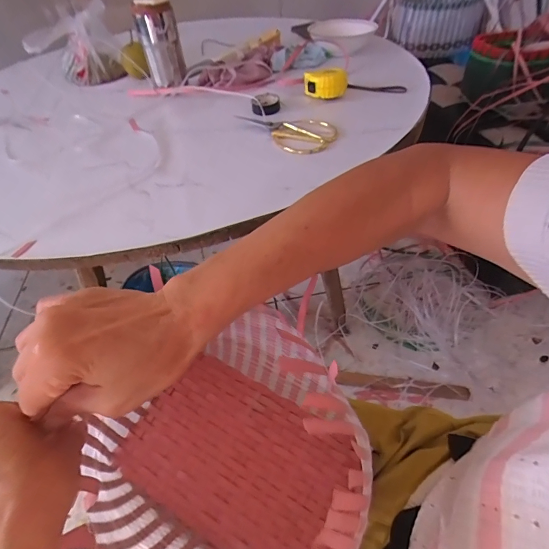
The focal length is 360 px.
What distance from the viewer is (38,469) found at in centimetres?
19.8

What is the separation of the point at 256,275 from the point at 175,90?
24.96 inches

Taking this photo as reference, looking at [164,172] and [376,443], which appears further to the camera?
[164,172]

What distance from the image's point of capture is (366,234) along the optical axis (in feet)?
0.88

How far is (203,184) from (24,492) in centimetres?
39.9

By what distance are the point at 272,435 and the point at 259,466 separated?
3.6 centimetres

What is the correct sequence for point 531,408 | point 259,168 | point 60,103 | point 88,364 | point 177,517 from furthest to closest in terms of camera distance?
point 60,103 > point 259,168 > point 177,517 > point 531,408 > point 88,364

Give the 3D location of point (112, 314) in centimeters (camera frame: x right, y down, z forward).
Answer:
(-9.6, 2.4, 21.5)

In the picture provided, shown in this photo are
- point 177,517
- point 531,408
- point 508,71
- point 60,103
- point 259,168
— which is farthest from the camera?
point 508,71

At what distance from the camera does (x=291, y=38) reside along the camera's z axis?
0.95 metres

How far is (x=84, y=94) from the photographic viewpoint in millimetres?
806

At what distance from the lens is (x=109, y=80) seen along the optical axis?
2.770ft

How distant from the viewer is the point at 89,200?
49.4 centimetres

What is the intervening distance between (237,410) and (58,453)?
24.7 centimetres

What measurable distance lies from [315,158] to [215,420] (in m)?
0.38

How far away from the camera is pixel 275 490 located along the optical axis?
39.7 cm

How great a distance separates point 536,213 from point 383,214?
9.0cm

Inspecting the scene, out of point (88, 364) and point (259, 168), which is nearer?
point (88, 364)

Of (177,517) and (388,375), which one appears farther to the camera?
(388,375)

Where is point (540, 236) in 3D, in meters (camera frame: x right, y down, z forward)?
(0.160, -0.023, 0.218)

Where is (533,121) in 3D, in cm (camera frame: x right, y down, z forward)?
(68.3, -40.4, 95.3)

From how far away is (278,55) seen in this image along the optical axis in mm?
811

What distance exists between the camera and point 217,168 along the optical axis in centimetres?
53.6
